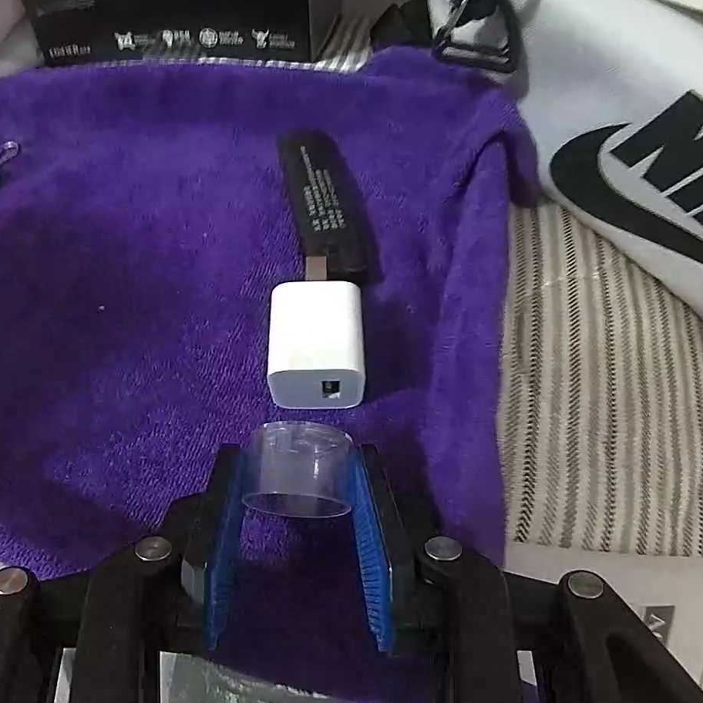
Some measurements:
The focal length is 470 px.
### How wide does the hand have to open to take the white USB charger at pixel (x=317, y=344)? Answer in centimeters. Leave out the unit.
2.5

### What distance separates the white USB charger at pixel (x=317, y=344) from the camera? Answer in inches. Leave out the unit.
4.9

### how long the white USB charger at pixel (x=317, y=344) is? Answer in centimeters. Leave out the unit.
3.7

